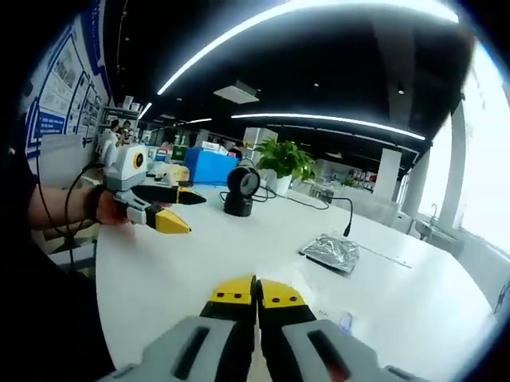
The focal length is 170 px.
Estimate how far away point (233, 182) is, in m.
0.445
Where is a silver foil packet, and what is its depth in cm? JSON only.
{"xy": [337, 252], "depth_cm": 33.6}
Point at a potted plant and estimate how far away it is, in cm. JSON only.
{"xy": [282, 157], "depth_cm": 88.6}
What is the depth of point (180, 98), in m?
4.527
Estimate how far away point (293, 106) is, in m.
3.884
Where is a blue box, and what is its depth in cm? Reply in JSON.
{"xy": [209, 167], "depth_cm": 70.5}
